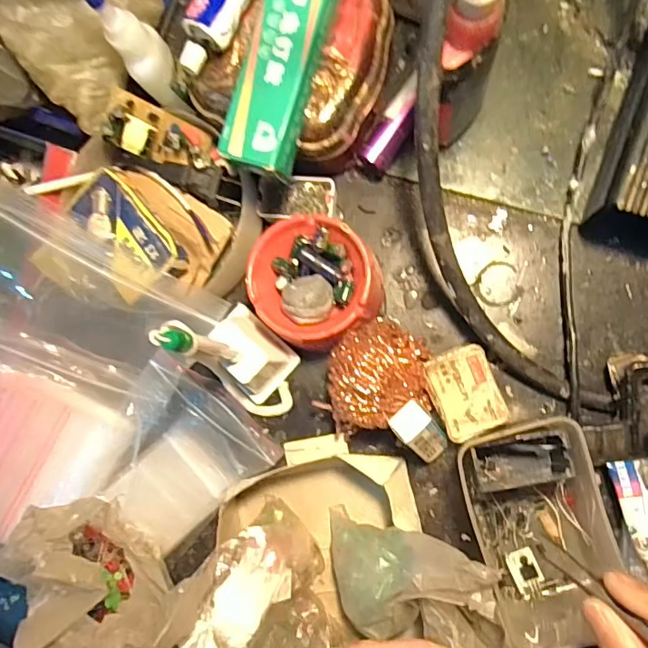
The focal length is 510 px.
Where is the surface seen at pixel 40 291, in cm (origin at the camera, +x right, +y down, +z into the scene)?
(-18.8, -2.1, 35.6)

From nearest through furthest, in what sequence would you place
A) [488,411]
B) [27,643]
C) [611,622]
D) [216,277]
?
1. [611,622]
2. [27,643]
3. [488,411]
4. [216,277]

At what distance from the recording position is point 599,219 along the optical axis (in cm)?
32.6

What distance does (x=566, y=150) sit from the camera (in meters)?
0.331

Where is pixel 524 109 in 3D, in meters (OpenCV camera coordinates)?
(0.136, -0.145, 0.339)

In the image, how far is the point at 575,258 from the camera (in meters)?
0.328

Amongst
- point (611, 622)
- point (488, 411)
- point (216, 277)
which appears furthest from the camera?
point (216, 277)

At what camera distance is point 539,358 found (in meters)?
0.329

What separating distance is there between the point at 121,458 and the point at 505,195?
1.048ft

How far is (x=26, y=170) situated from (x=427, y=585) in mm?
407

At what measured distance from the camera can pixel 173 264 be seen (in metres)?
0.330

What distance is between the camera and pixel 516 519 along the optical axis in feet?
1.040

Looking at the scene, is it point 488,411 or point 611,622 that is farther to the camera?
point 488,411

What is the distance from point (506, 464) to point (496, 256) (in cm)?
13.9

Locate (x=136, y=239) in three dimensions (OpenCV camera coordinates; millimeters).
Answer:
(-120, -54, 339)

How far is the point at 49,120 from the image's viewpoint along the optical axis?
1.252 feet

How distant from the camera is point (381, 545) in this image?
285 millimetres

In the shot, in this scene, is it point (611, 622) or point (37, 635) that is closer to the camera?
point (611, 622)

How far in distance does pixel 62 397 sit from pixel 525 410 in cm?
30.4

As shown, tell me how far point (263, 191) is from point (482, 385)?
0.198 metres

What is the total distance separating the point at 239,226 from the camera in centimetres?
34.3

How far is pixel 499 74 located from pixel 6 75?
318mm
